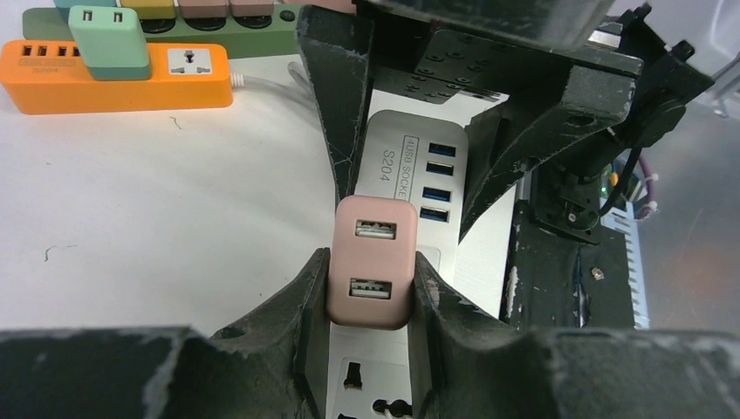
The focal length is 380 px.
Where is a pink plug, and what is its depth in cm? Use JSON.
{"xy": [373, 262], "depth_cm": 11.2}
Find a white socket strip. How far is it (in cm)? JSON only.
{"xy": [410, 166], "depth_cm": 16.9}
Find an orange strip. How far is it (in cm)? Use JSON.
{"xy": [114, 83], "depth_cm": 28.9}
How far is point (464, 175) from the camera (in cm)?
17.1
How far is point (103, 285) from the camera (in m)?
0.238
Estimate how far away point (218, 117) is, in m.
0.332
